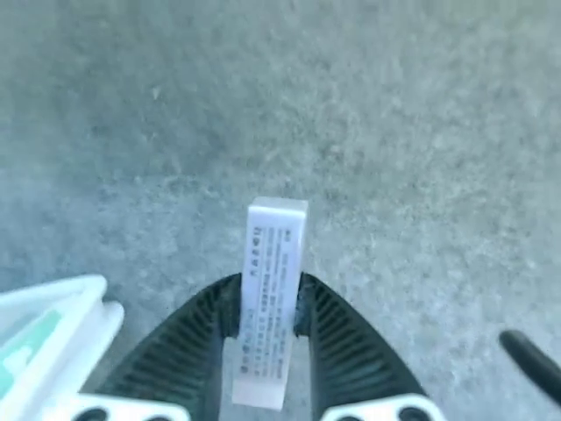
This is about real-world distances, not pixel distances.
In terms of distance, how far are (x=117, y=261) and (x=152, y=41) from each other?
113 millimetres

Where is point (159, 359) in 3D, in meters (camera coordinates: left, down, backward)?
(0.029, 0.033, -0.089)

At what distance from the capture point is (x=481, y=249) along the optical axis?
18.9 centimetres

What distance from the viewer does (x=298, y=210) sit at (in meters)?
0.11

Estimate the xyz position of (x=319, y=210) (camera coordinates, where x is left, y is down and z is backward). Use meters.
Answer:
(-0.015, 0.000, -0.194)

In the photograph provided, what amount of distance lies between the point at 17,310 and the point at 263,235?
169 millimetres

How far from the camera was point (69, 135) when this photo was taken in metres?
0.20

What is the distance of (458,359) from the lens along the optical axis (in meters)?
0.19

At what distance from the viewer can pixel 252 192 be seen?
0.20 metres

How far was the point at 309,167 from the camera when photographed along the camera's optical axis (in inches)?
7.57

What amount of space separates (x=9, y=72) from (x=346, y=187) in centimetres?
18.6

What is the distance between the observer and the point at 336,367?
89 millimetres

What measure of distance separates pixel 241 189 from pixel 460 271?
113 millimetres

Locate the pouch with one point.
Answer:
(48, 320)

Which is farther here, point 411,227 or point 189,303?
point 411,227

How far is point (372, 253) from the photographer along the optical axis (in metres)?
0.19

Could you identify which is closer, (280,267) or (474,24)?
(280,267)

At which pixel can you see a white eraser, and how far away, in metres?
[270, 281], 0.115 metres
